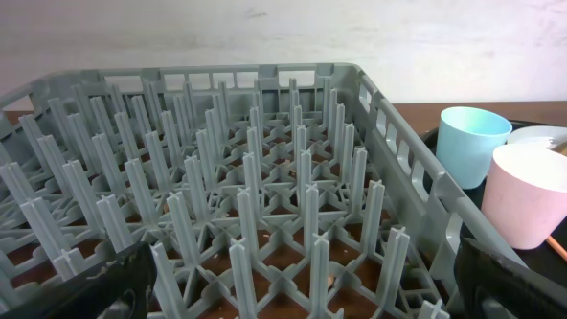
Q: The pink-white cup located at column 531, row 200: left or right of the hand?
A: Right.
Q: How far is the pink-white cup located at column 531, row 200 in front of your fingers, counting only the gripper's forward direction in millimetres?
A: ~158mm.
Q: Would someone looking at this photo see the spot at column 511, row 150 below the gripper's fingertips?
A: No.
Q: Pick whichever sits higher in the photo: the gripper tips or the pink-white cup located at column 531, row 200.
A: The pink-white cup located at column 531, row 200.
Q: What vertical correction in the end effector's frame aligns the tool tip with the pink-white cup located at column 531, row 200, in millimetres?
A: Down: 94mm.
